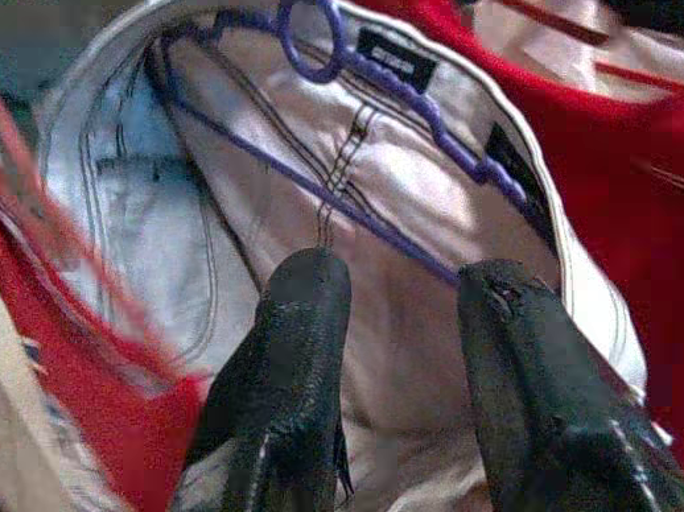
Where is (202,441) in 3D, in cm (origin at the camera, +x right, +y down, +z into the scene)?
(-1.6, 2.1, 6.2)

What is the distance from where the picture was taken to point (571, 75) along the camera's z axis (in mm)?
390

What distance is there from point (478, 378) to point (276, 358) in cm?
3.2

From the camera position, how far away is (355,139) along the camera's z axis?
8.92 inches

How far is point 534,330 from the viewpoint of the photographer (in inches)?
2.80

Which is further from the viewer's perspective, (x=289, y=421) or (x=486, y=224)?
(x=486, y=224)

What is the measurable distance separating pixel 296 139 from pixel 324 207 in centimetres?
3.4

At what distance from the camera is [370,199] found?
228mm

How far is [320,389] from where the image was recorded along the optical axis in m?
0.067

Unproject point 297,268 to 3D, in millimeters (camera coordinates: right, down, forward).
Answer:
(-7, 2, 89)

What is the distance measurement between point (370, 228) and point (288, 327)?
161 millimetres

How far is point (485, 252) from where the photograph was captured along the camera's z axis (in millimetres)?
203

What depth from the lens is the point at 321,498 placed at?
68mm

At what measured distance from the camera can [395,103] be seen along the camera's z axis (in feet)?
0.706

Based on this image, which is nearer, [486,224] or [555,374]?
[555,374]

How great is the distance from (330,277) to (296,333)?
1.8 centimetres

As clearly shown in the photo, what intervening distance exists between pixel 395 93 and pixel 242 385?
17.1 cm

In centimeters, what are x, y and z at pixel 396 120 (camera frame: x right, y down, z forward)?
(2.2, -5.5, 21.6)

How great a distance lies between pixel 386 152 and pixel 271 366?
0.165m

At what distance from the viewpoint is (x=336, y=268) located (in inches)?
3.63
